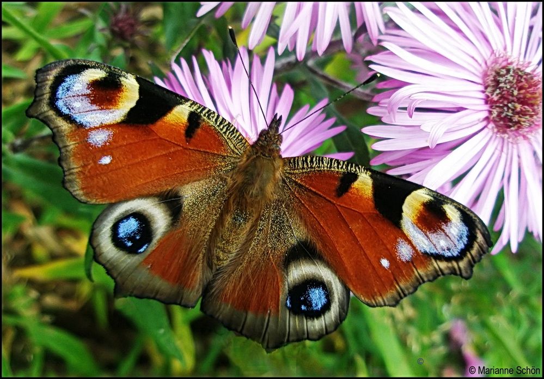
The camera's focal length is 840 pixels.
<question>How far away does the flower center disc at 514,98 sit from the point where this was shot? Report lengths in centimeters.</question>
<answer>I'd say 10.8 cm.</answer>
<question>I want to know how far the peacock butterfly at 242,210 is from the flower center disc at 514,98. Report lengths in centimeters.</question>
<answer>Looks like 3.9 cm.</answer>
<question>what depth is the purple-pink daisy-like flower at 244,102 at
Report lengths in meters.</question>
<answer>Its depth is about 0.110 m.</answer>
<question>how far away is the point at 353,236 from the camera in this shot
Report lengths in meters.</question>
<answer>About 0.091 m from the camera.</answer>
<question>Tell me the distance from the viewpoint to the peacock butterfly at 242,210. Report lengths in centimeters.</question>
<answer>Estimated at 9.8 cm.</answer>
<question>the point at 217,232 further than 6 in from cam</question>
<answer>Nope</answer>
